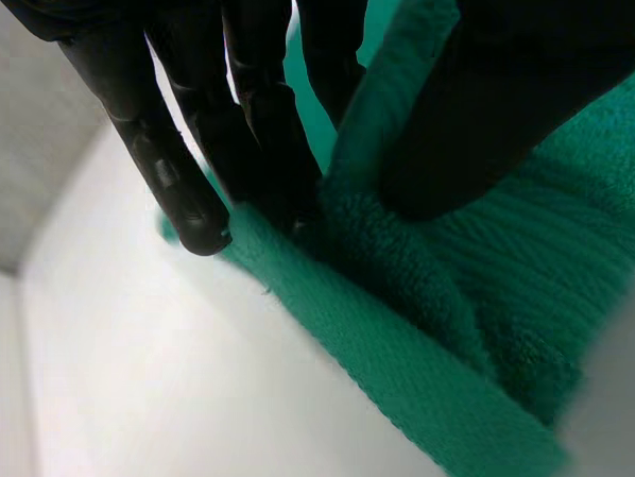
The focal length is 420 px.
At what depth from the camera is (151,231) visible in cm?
36.8

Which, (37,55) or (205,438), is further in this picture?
(37,55)

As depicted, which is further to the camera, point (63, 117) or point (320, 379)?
point (63, 117)

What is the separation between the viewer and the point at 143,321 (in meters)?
0.31

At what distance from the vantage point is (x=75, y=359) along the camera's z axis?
35.8cm

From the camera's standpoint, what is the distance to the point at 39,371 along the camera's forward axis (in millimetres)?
395

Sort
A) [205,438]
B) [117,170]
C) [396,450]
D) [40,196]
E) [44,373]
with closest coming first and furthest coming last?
[396,450], [205,438], [44,373], [117,170], [40,196]

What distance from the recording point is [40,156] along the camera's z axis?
0.58 meters

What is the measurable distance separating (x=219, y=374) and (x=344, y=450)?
9.3 cm

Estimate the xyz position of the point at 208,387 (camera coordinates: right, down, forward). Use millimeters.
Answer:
(-65, 89, 247)

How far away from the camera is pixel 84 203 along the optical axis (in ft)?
1.73

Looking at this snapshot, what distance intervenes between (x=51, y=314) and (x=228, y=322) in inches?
11.56

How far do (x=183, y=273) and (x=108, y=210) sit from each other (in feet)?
0.69

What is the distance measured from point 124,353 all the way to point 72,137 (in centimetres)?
41.6

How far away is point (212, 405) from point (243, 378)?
0.087 feet

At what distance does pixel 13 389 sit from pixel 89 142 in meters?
0.36

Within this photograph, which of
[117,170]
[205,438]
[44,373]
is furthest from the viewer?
[117,170]

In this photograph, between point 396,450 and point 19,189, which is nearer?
point 396,450

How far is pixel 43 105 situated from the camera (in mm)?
560

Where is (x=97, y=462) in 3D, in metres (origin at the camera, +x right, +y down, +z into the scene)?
(-0.153, 0.156, 0.283)

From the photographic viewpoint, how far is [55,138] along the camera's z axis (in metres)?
0.58

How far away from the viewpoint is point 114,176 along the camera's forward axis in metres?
0.49

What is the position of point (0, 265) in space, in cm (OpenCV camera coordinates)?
(-45.7, 3.8, 59.3)
